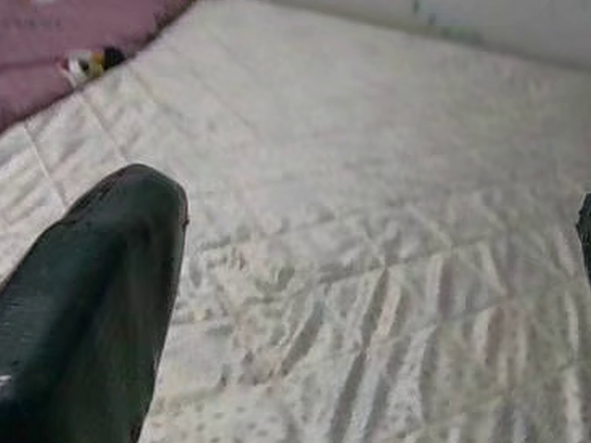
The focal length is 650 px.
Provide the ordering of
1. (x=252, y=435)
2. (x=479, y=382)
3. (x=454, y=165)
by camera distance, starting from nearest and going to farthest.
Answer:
(x=252, y=435) → (x=479, y=382) → (x=454, y=165)

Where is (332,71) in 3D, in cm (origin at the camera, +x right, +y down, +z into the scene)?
(6.8, -27.2, 117.7)

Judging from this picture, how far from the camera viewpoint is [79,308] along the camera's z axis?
0.066 metres

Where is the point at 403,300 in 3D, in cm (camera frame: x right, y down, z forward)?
(11.7, 8.4, 70.7)

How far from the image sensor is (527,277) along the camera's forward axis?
761 mm

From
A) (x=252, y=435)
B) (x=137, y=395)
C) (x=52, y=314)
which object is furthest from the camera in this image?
(x=252, y=435)

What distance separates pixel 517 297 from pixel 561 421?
164mm

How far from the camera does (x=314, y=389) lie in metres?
0.601

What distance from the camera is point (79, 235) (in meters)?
0.075

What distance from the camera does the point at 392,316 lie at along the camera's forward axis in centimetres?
68.5

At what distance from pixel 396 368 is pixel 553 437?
0.149m

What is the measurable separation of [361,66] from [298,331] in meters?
0.688

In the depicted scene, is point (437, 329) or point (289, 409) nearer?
point (289, 409)

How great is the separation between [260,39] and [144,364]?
1.229 m

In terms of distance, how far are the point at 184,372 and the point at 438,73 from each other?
0.840 m

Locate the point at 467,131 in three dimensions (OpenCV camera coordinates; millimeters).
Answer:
(281, -146, 1047)

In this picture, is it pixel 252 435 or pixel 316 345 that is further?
pixel 316 345

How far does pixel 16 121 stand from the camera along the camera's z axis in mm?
916

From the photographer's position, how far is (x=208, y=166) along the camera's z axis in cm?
87.7

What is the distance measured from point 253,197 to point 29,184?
26.7 centimetres

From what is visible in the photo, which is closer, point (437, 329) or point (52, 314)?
point (52, 314)

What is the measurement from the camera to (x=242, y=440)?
0.553 metres

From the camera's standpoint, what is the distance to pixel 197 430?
55.7 centimetres
